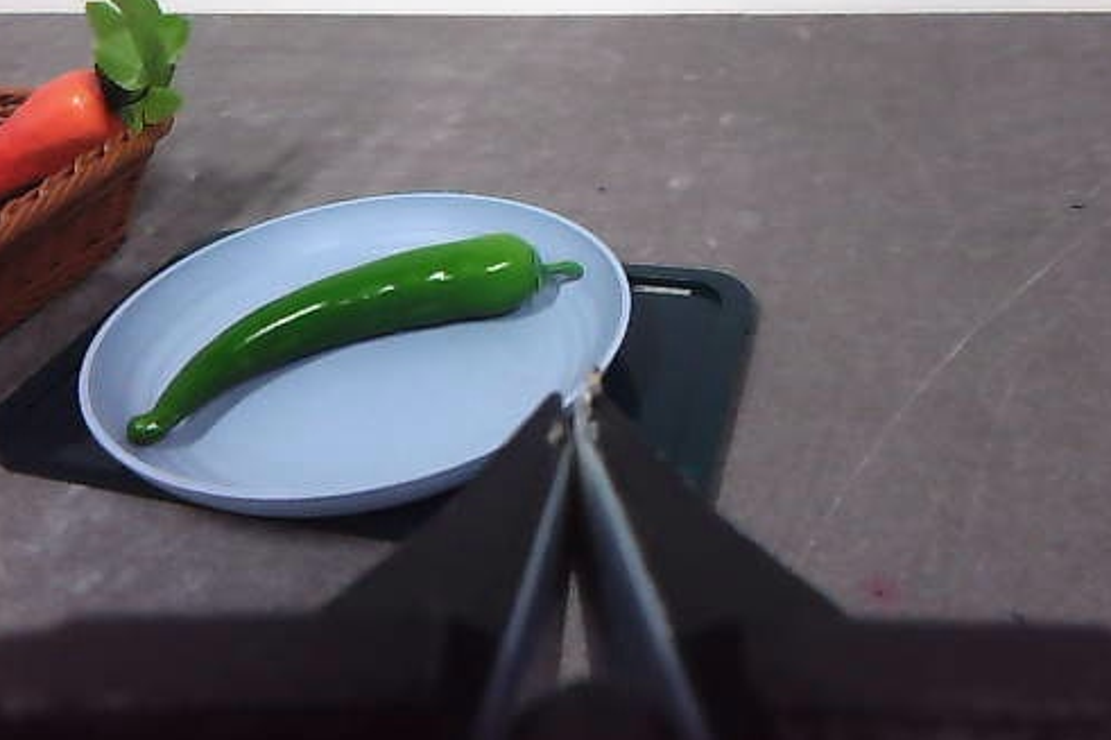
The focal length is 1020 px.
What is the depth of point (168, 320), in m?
0.404
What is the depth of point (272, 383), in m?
0.386
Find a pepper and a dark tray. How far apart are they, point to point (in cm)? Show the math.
Pepper: pixel (478, 277), depth ≈ 39.7 cm
Dark tray: pixel (675, 374), depth ≈ 37.9 cm
Difference across the image ≈ 8.3 cm
Depth difference = 39.7 - 37.9 = 1.8 cm
Distance = √(difference across the image² + depth difference²) = √(8.3² + 1.8²) = 8.5 cm
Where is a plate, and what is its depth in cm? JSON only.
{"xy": [379, 424], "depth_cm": 36.0}
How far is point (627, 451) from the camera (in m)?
0.111
